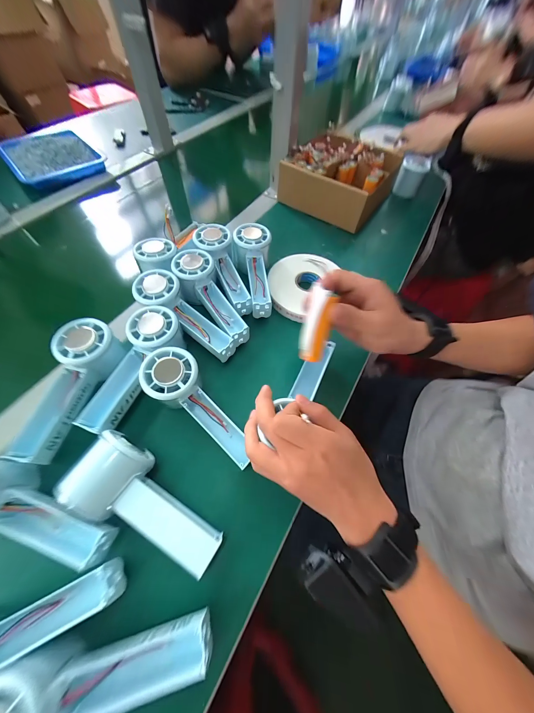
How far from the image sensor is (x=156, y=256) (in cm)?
32.2

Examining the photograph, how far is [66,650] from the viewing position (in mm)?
173

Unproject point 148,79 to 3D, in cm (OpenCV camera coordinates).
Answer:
(-24.9, -58.3, 49.8)

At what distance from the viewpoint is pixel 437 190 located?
0.539 metres

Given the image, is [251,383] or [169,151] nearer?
[251,383]

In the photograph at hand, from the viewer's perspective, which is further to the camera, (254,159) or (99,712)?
(254,159)

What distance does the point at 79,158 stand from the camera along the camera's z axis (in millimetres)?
545

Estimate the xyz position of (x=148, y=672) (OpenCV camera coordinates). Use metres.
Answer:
(-0.087, 0.234, 0.175)

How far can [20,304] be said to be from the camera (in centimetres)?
82.5

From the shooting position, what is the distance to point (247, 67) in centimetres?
99.6

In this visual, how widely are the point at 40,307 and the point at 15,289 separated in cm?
8.4

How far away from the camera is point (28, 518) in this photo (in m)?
0.213

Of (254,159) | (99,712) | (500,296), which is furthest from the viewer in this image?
(254,159)

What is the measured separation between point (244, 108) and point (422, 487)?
3.920ft

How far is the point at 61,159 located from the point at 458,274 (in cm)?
103.2

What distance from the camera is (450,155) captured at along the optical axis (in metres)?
0.486

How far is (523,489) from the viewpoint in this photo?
0.231 metres

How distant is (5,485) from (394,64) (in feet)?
7.388

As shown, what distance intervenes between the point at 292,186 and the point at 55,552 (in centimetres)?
59.8

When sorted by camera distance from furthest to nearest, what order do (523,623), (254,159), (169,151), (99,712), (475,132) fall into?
(254,159) → (169,151) → (475,132) → (523,623) → (99,712)

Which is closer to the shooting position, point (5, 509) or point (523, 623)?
point (5, 509)

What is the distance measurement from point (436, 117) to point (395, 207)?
177 mm

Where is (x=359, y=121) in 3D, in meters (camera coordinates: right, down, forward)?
(0.315, -0.799, 0.806)
